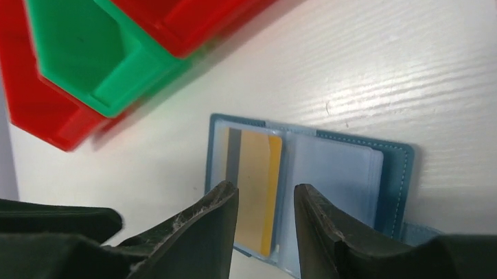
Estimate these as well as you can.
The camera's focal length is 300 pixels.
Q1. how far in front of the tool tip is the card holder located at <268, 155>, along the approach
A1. The along-axis distance from the fingertips to the card holder located at <268, 155> works out to 0.050 m.

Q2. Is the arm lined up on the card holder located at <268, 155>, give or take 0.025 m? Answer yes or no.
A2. No

